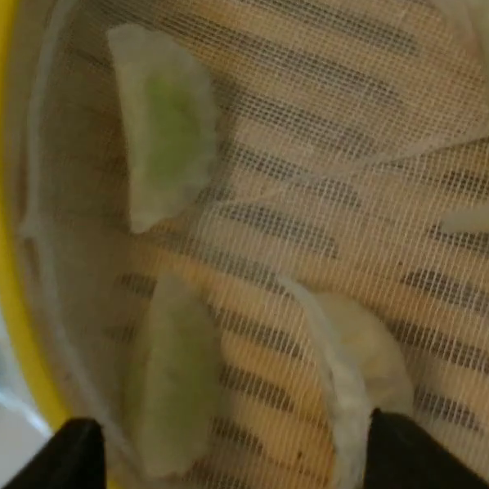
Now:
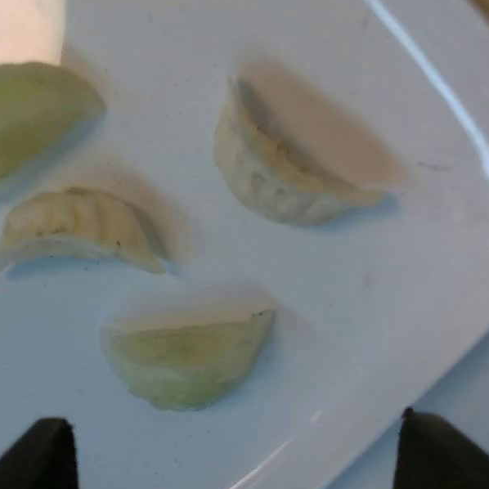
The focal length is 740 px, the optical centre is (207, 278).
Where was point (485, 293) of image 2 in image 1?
out of view
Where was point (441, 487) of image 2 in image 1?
on the gripper
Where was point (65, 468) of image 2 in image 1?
on the gripper
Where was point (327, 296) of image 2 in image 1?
out of view
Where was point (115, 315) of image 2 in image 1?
out of view
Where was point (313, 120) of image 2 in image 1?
out of view
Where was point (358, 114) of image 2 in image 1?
out of view
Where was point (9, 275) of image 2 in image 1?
out of view
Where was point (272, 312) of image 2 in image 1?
out of view
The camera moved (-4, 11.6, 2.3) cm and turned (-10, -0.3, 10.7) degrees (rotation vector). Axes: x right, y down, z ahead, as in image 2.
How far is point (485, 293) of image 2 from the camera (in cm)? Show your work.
Match in image 1: out of view, so can't triangulate
Depth ≈ 22.1 cm
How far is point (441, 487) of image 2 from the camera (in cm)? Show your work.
Match in image 1: it moves with the camera, so can't triangulate
Depth ≈ 9.6 cm
